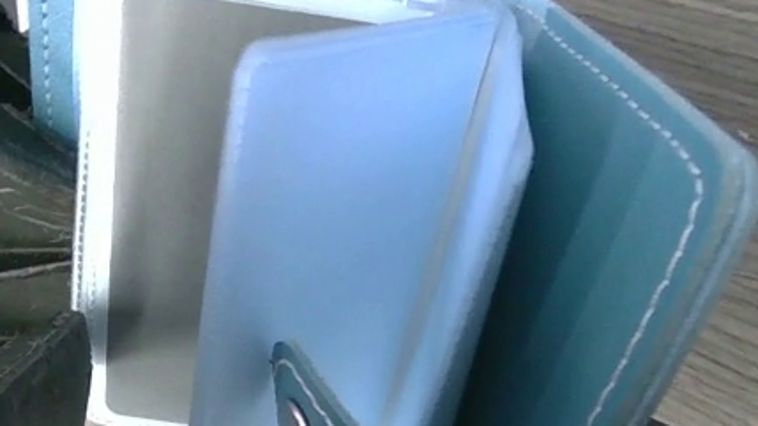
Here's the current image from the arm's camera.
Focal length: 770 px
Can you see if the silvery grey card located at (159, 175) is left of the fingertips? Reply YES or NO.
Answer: YES
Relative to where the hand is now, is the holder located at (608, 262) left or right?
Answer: right
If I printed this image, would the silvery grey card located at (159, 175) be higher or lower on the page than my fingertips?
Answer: The silvery grey card located at (159, 175) is higher in the image.
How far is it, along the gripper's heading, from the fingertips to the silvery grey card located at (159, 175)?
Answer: 0.8 cm along the approach axis.
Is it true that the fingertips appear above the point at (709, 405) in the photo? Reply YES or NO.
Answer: YES.
